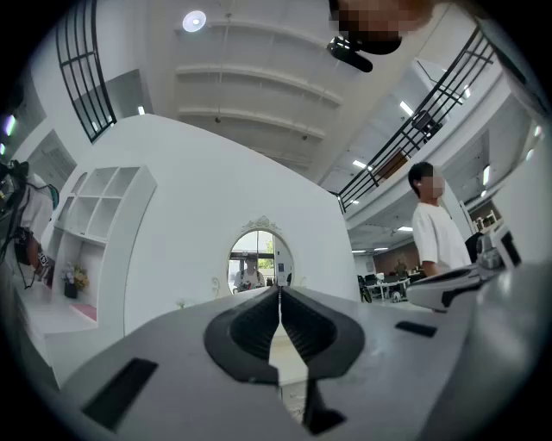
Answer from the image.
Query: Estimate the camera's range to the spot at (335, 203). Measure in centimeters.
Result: 141.7cm
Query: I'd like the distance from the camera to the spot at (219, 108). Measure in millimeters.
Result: 3306mm
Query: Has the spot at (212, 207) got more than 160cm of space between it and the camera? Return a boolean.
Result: False
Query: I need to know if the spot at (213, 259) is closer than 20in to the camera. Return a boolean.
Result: False
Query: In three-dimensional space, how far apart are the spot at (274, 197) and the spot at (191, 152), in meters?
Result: 1.040m
